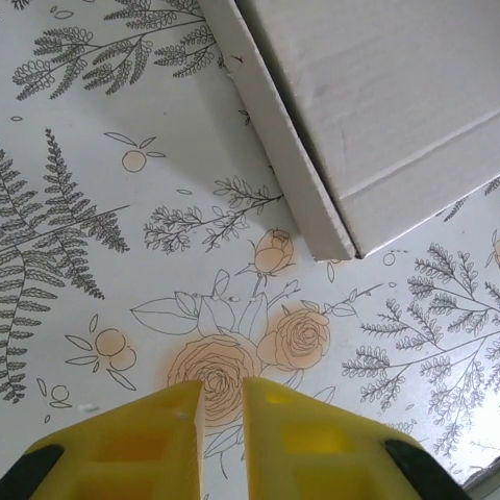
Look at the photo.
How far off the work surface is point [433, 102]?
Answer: 3.3 cm
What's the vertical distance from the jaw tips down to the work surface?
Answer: 6.4 cm
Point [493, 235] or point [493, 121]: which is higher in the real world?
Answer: point [493, 121]
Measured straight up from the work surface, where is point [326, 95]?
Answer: 3.1 cm
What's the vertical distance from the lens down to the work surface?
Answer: 15.1 cm
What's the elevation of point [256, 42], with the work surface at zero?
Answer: 2.4 cm
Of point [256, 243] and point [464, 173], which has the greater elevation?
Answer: point [464, 173]
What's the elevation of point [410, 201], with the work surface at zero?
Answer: 3.3 cm
